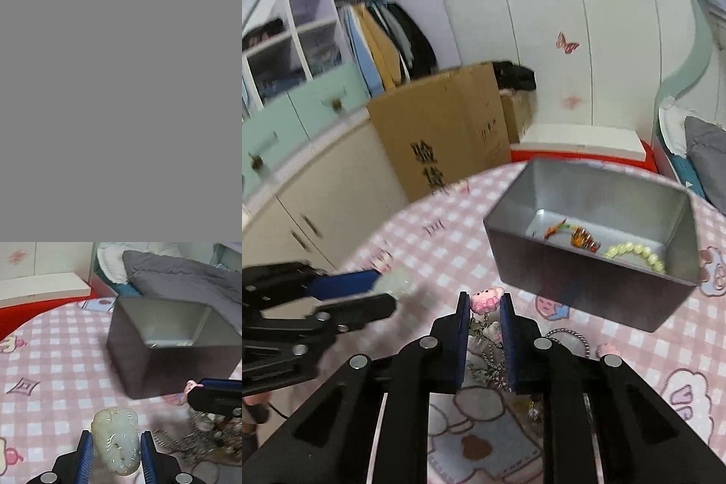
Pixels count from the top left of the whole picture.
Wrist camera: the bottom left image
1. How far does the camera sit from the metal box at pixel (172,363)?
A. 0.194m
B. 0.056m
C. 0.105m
A. 0.194m
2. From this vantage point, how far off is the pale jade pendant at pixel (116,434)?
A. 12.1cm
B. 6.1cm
A. 12.1cm
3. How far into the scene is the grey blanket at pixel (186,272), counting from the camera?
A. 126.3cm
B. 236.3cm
A. 126.3cm
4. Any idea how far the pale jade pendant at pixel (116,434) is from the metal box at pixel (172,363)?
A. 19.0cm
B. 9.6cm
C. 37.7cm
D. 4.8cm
B. 9.6cm
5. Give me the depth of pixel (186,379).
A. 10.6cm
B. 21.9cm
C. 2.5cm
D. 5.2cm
B. 21.9cm
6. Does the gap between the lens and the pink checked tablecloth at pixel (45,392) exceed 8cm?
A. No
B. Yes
B. Yes
